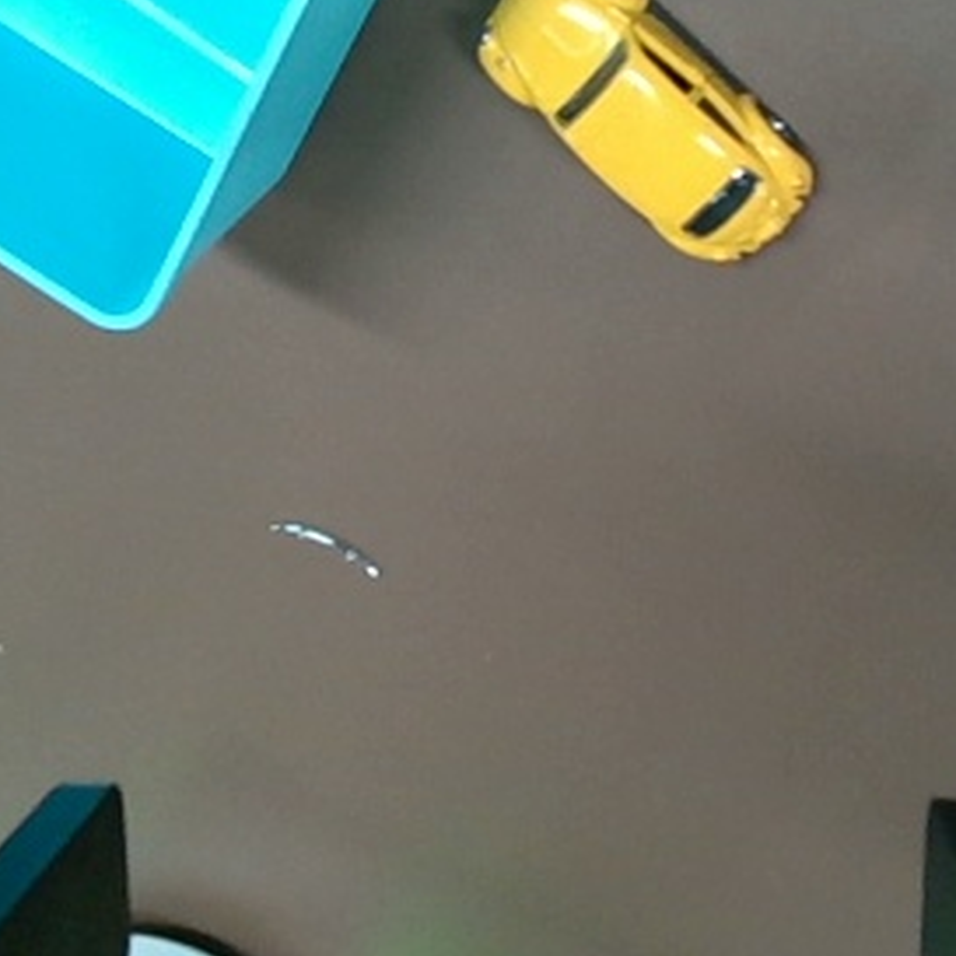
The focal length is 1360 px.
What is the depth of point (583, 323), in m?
0.436
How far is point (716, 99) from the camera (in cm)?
38.4
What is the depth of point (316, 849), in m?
0.533
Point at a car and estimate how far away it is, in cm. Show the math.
Pixel: (649, 148)
Opposite edges: (591, 169), (700, 51)
Size in the image = √((700 − 591)² + (169 − 51)²) = 161 px
Real size ≈ 4.5 cm
Depth = focal length × real size / size in the image = 1360 × 4.5 / 161 = 38.0 cm
